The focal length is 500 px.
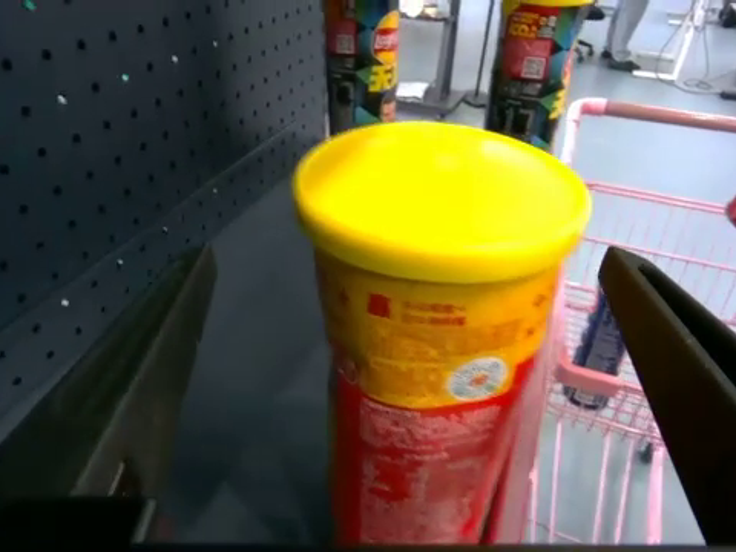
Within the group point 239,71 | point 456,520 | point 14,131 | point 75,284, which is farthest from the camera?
point 239,71

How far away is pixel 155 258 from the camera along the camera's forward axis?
1.437 ft

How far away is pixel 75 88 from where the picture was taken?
0.348m

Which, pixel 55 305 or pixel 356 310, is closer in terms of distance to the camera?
pixel 356 310

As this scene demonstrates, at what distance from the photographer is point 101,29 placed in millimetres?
361

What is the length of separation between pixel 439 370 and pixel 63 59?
344 mm

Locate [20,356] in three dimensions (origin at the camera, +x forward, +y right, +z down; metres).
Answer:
(0.333, -0.230, 0.053)

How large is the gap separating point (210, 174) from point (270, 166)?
4.23 inches

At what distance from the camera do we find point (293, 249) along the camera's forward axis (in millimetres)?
489

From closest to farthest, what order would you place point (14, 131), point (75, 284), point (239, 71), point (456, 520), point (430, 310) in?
1. point (430, 310)
2. point (456, 520)
3. point (14, 131)
4. point (75, 284)
5. point (239, 71)

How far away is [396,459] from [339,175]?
0.090 metres

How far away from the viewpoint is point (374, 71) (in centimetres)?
44.1

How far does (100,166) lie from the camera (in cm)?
37.6

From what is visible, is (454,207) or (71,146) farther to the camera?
(71,146)

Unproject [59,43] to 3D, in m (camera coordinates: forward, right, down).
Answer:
(0.333, -0.202, -0.152)

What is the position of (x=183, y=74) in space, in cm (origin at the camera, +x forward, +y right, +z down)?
(44.0, -16.0, -17.4)

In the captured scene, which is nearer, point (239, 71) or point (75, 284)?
point (75, 284)

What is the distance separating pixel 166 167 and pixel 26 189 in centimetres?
12.6

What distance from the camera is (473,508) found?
0.180 metres

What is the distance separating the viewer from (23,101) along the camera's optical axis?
317mm

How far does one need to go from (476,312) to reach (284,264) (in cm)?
35.8

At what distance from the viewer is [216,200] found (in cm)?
50.9

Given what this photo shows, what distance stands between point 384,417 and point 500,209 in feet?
0.233
